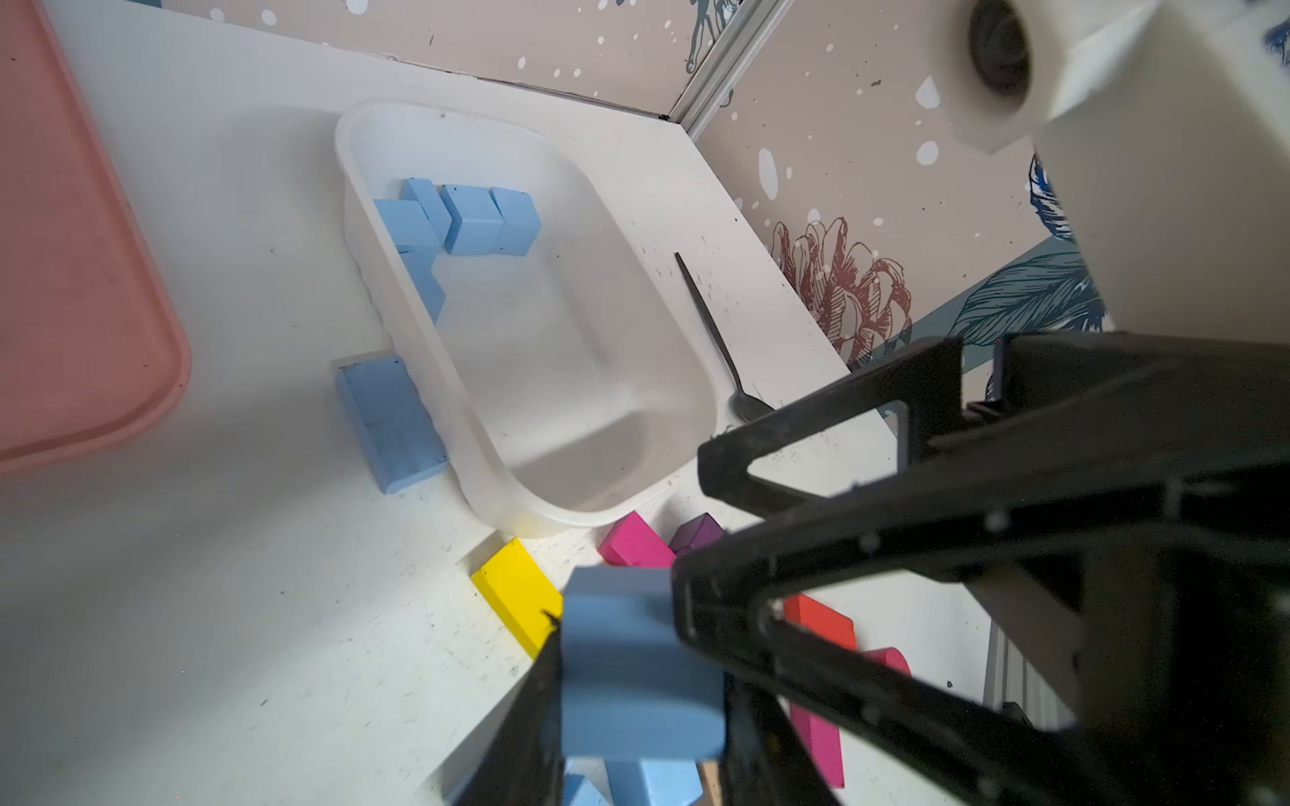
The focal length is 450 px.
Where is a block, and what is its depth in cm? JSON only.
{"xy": [392, 424], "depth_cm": 22.0}
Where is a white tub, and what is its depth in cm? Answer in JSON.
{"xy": [562, 381], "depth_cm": 30.7}
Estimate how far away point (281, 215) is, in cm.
24.9
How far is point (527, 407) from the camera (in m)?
0.282
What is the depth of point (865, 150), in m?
0.572
